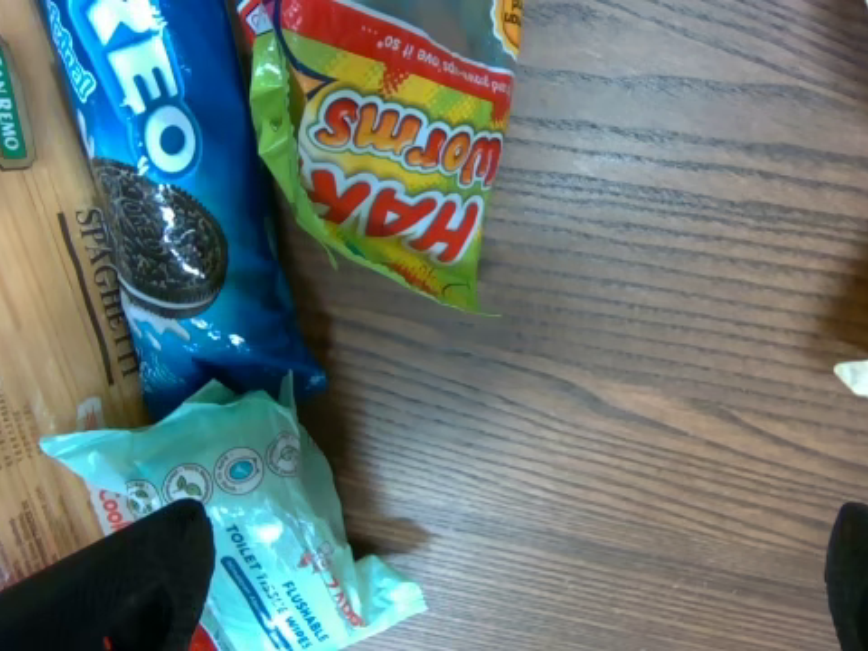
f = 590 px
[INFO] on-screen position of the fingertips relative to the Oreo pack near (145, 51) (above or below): below
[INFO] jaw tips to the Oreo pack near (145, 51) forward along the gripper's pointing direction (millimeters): 98
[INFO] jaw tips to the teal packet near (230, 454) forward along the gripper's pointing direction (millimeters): 71
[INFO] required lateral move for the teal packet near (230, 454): left
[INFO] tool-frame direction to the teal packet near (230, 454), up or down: down
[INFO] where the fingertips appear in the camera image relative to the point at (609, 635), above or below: above
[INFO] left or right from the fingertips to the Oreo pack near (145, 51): left
